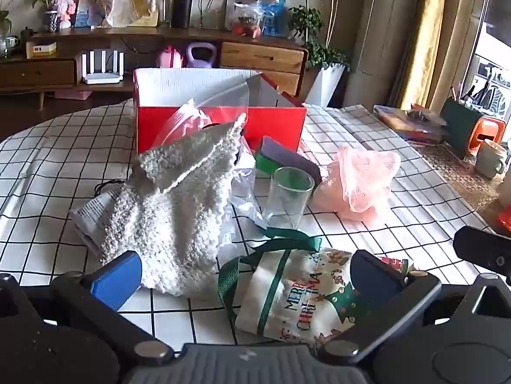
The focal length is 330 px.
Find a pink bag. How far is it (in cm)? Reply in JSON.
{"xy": [354, 191], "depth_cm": 41.2}
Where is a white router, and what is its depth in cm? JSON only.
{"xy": [89, 75], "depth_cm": 174.2}
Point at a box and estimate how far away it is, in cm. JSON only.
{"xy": [277, 116], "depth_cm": 51.9}
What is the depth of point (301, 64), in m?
1.864
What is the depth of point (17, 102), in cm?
173.7
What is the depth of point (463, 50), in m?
1.583
